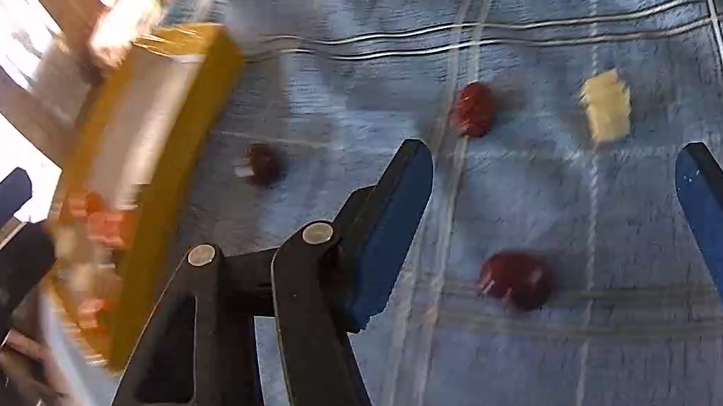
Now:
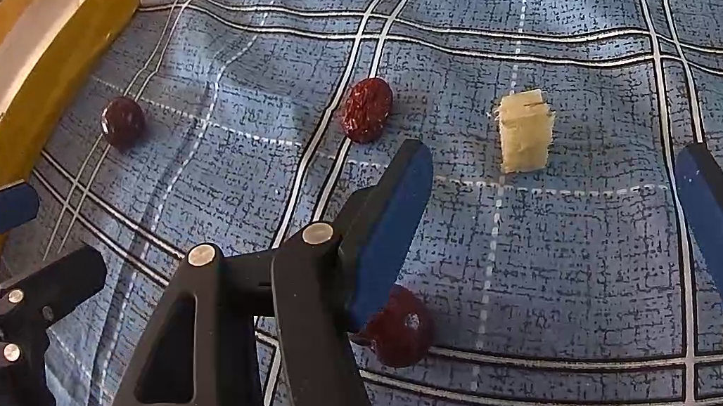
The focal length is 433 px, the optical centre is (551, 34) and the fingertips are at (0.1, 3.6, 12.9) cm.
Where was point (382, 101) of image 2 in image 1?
[488, 99]
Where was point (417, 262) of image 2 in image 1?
[534, 228]
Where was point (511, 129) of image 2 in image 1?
[596, 107]
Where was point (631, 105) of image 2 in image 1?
[697, 66]
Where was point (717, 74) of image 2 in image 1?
out of view
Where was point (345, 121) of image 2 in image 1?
[460, 122]
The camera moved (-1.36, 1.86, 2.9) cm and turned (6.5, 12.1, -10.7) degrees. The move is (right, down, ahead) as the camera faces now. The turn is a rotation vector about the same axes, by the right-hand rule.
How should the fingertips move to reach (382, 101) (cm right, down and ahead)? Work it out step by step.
Match in image 1: (488, 99)
Lens distortion: too large to triangulate
Depth by eye ~ 17.5 cm
Right of the camera ~ -7.3 cm
Down from the camera ~ 2.9 cm
Offset = (right, down, depth) - fingertips = (-7.3, 2.9, 17.5) - (0.1, 3.6, 12.9) = (-7.4, -0.7, 4.6) cm
Between the fingers? no
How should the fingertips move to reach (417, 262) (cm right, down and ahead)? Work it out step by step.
Match in image 1: (534, 228)
Lens distortion: too large to triangulate
Depth by eye ~ 13.4 cm
Right of the camera ~ -4.8 cm
Down from the camera ~ 8.2 cm
Offset = (right, down, depth) - fingertips = (-4.8, 8.2, 13.4) - (0.1, 3.6, 12.9) = (-4.9, 4.6, 0.5) cm
Between the fingers? no
